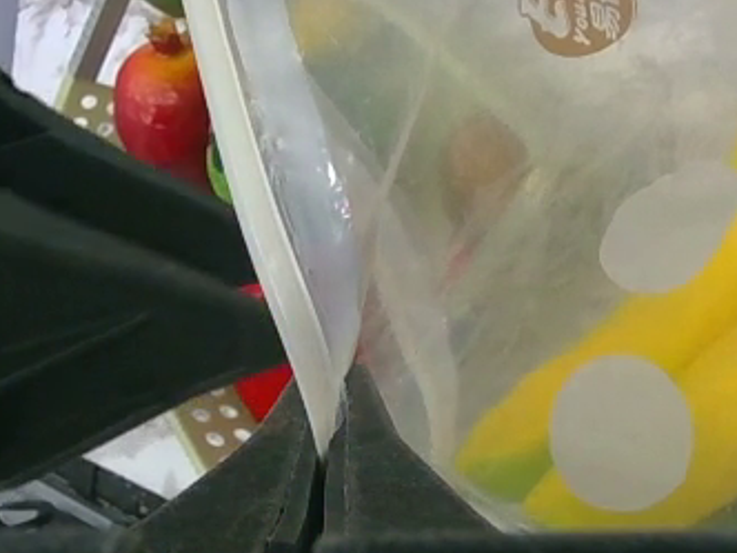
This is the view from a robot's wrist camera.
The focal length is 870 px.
Could you tell me how far apart the surface at (203,209) and the surface at (367,505) really are?
Answer:
5.9 inches
Could you tell me how far apart the surface at (120,143) and the surface at (25,407) really are?
Answer:
13.5 inches
Could you tell me how far apart the surface at (396,487) and the surface at (109,549) really are?
Answer:
2.3 inches
Would the surface at (120,143) be farther from the viewpoint than the surface at (396,487)? Answer yes or no.
Answer:
yes
Depth of the surface at (25,407) from the viewer?
Answer:
7.4 inches
